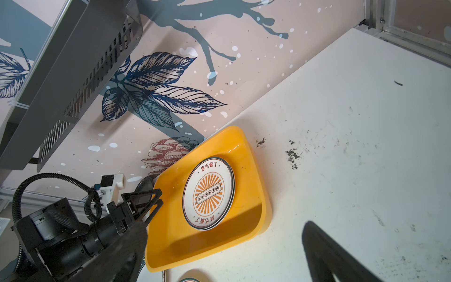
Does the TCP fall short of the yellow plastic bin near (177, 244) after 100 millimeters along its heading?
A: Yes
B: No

A: Yes

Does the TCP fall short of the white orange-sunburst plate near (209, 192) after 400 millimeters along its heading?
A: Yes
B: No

B: No

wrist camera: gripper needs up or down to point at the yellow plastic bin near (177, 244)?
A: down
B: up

A: down

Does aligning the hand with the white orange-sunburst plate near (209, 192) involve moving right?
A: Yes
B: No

B: No

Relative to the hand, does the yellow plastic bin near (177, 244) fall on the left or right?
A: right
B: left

B: left

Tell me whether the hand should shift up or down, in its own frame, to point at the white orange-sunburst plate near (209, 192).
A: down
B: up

A: down

